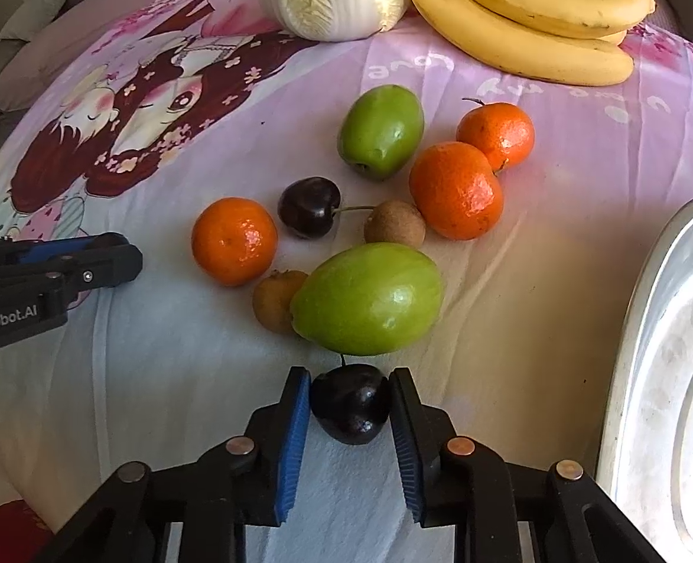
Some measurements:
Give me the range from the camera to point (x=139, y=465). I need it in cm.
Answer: 6.6 cm.
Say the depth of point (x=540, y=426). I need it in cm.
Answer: 11.0 cm.
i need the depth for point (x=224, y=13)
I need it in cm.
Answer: 29.2 cm.
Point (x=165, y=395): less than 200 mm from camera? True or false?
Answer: True.
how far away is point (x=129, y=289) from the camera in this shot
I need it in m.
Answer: 0.167 m.
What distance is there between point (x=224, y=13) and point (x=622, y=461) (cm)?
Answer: 46.6 cm.
